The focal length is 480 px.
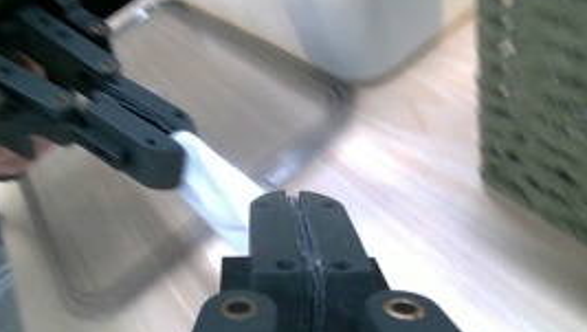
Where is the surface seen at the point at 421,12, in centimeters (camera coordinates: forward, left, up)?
(27.5, -6.9, 8.4)

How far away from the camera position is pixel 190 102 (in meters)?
0.34

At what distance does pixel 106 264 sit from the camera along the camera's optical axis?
263mm

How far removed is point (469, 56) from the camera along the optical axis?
284 millimetres

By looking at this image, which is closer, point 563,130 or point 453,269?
point 563,130

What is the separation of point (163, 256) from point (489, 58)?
0.18 metres

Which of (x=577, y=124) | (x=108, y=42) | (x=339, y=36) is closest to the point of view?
(x=577, y=124)

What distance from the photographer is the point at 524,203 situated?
207 mm

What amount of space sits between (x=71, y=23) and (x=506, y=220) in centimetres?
19.9

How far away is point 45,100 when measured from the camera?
0.16 metres

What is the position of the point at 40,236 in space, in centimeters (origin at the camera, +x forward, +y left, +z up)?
(29.0, 16.2, -4.5)

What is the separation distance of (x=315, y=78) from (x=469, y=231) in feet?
0.47

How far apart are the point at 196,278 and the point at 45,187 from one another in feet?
0.55

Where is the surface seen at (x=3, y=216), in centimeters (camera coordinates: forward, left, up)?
(32.9, 21.2, -3.7)

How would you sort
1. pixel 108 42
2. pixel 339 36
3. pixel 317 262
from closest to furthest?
pixel 317 262 → pixel 108 42 → pixel 339 36

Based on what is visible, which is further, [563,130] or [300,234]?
[563,130]

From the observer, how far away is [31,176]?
349 mm

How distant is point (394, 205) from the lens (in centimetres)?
23.2

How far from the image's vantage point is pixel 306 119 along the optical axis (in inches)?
11.41

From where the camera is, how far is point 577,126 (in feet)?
0.53

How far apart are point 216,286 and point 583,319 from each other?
152mm

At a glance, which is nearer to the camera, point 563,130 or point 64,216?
point 563,130

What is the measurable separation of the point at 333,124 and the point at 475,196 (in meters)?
0.09
